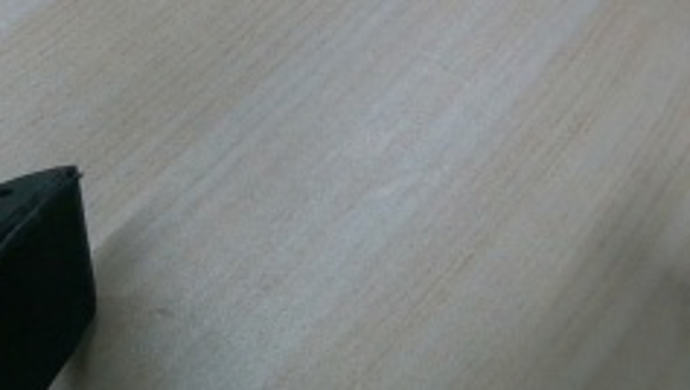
Input: How far into the scene is the spot at pixel (100, 103), counting from the camera in inches? Round it. Answer in a sentence.
Output: The spot at pixel (100, 103) sits 5 inches from the camera.
Input: At what distance from the camera does the spot at pixel (196, 173) appear in inches? Round it. Answer in a sentence.
Output: The estimated depth of the spot at pixel (196, 173) from the camera is 4 inches.
Input: From this vantage point, how far off is the spot at pixel (304, 222) in inches? Round it. Answer in a sentence.
Output: Along the camera's viewing axis, the spot at pixel (304, 222) is 4 inches out.
Input: Seen from the camera, which is farther off, the spot at pixel (266, 16) or the spot at pixel (443, 373)? Answer in a sentence.
Output: Out of the spot at pixel (266, 16) and the spot at pixel (443, 373), the one further from the camera is the spot at pixel (266, 16).
Input: Say whether the spot at pixel (592, 149) is located less than 8 inches from the camera that shot this. Write 1 for yes and 0 for no.
Output: 1
Input: In this picture, how far from the camera is the spot at pixel (106, 318) in inches? Round it. Answer in a sentence.
Output: Along the camera's viewing axis, the spot at pixel (106, 318) is 4 inches out.
Input: Checking: how far is the spot at pixel (106, 318) from the spot at pixel (196, 173) in inches? Round it. Answer in a sentence.
Output: The estimated distance from the spot at pixel (196, 173) to the spot at pixel (106, 318) is 1 inch.
